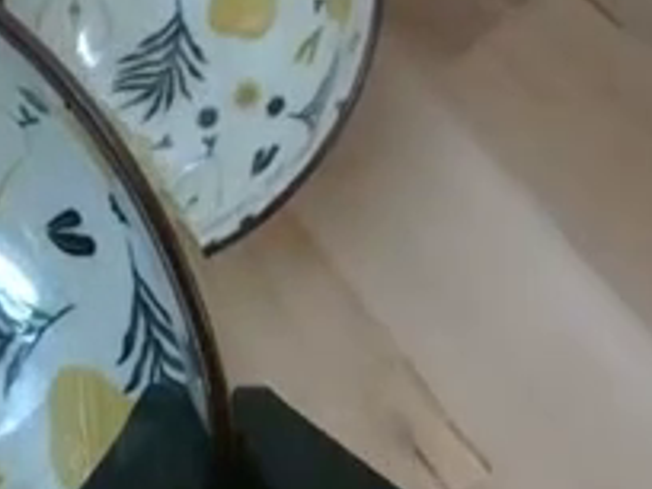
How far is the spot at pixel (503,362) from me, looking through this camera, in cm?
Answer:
24.1
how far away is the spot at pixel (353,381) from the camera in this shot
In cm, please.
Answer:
24.8
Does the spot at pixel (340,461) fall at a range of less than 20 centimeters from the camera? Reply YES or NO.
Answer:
YES.
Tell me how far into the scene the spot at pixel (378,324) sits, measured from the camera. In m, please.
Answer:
0.248
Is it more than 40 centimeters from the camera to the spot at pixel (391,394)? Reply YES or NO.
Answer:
NO.
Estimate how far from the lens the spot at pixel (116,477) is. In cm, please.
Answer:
8.1
